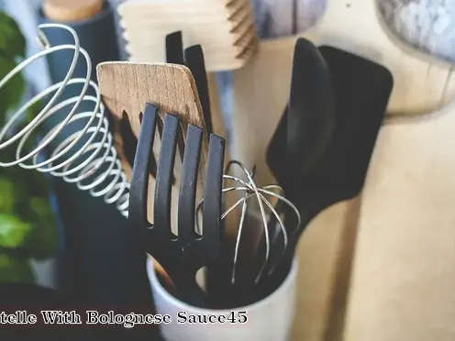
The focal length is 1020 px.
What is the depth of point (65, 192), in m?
0.849
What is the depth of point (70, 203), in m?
0.853
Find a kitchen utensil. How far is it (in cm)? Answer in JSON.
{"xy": [341, 145], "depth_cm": 75.9}
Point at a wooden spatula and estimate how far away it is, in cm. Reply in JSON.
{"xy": [157, 93], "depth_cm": 66.6}
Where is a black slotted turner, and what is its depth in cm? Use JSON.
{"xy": [160, 230], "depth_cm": 66.9}
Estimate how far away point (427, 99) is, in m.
0.780
